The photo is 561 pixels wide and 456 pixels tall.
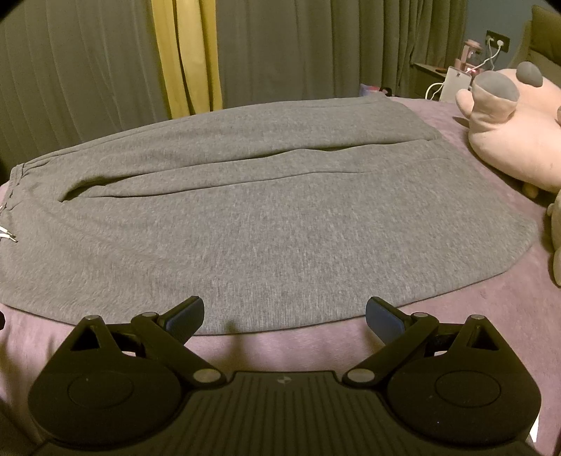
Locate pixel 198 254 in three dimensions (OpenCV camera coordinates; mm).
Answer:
(-70, 11, 219)

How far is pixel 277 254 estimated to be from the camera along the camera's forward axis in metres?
0.221

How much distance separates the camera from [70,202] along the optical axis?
273 mm

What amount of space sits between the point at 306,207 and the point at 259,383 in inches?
8.57

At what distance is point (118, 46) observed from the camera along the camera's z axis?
2.652 feet

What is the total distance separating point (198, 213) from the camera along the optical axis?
258 mm

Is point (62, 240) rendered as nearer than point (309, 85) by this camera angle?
Yes

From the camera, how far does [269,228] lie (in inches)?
9.49

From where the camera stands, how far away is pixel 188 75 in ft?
3.495

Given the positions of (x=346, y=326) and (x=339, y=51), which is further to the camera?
(x=339, y=51)

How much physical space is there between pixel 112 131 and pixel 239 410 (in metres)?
1.493

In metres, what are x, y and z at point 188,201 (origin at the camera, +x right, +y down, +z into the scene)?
(-0.100, -0.044, 0.274)

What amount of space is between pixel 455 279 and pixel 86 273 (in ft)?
1.115

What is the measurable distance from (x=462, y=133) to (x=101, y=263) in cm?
73.5

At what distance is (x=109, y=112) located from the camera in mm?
1022

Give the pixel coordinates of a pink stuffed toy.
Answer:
(508, 140)

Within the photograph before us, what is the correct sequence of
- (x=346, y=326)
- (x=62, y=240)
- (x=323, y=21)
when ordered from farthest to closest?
(x=323, y=21)
(x=62, y=240)
(x=346, y=326)

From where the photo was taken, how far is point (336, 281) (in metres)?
0.202
